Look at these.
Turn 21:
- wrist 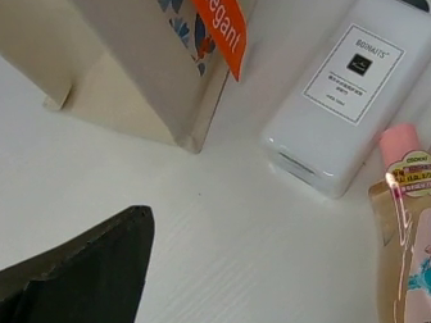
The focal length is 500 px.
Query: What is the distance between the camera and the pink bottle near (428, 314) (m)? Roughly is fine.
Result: About 0.30 meters
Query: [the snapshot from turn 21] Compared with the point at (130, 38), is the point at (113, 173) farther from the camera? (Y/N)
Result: Y
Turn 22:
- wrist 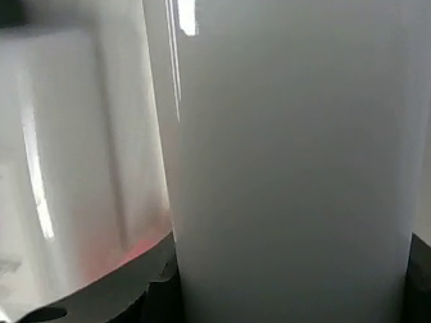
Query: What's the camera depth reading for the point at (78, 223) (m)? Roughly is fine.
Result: About 0.22 meters
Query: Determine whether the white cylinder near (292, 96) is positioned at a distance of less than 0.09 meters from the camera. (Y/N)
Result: Y
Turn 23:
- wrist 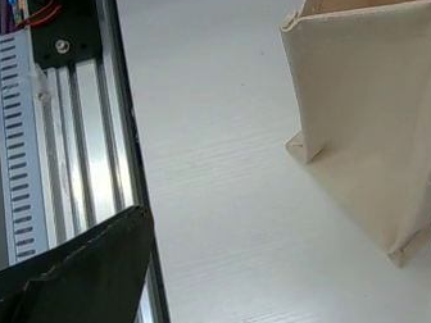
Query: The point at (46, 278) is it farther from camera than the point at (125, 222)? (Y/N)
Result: N
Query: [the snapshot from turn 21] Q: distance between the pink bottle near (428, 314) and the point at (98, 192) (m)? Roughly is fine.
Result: About 0.27 meters
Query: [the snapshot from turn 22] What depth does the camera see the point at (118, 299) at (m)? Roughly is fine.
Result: About 0.09 meters
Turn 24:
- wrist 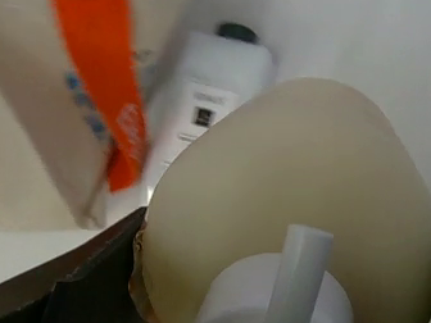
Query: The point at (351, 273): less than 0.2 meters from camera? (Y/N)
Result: Y
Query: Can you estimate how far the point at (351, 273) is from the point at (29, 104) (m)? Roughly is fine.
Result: About 0.29 meters
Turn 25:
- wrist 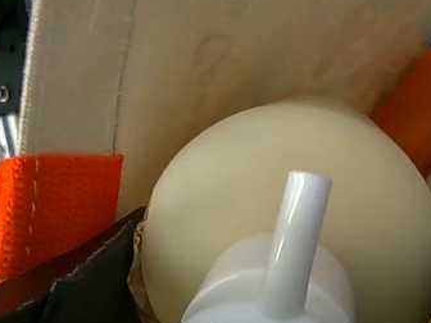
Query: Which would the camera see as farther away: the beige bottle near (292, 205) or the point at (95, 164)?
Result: The point at (95, 164)
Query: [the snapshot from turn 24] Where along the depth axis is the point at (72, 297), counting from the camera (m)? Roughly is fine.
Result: About 0.09 meters
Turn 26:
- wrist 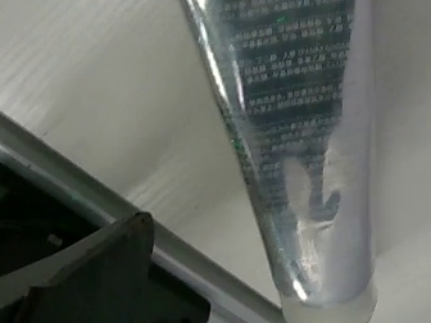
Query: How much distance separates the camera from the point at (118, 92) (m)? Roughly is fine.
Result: About 0.22 meters
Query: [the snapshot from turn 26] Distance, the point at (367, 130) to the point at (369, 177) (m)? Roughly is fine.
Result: About 0.02 meters
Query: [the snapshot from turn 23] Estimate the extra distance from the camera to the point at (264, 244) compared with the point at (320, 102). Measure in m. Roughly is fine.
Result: About 0.16 meters
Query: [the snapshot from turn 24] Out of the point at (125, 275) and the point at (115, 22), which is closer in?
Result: The point at (125, 275)
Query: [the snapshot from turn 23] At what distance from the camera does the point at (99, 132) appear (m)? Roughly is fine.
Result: About 0.52 meters
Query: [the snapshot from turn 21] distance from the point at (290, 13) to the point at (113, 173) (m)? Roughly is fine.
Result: About 0.21 meters
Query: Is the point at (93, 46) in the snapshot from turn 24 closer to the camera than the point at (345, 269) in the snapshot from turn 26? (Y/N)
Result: N
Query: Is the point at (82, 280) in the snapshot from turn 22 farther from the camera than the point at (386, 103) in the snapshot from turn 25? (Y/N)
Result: N
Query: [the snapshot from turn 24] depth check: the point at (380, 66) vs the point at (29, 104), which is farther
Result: The point at (380, 66)
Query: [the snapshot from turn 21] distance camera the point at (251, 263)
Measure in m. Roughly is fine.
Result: About 0.39 meters
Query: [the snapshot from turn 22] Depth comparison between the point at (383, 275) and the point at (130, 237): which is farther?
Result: The point at (130, 237)
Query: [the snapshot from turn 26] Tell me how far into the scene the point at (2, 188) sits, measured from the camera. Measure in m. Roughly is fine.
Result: About 0.25 meters
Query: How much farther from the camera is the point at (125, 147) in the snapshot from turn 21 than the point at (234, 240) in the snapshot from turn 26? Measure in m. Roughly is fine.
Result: 0.17 meters
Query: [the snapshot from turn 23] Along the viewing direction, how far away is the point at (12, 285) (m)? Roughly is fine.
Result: About 0.10 meters
